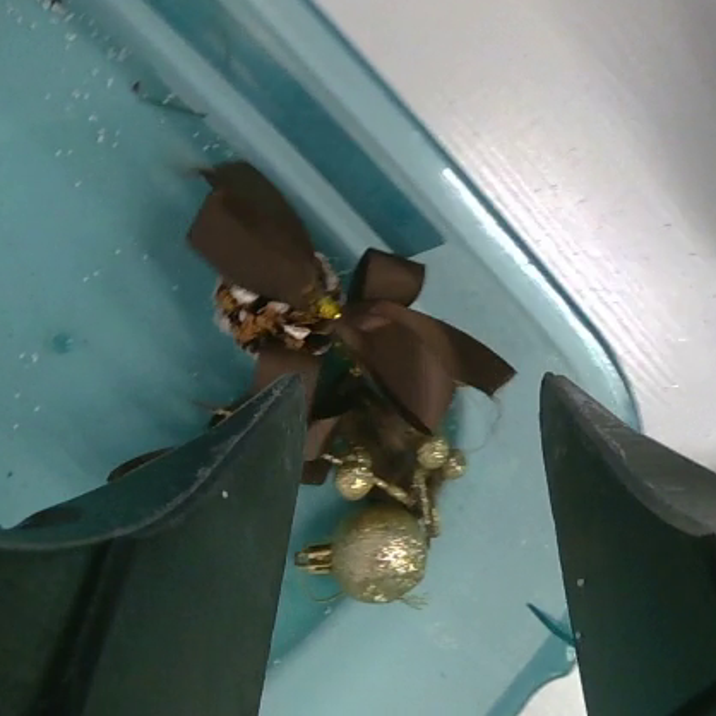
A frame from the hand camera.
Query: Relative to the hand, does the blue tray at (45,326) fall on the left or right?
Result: Left.
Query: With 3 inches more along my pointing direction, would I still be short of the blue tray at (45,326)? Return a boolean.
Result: False
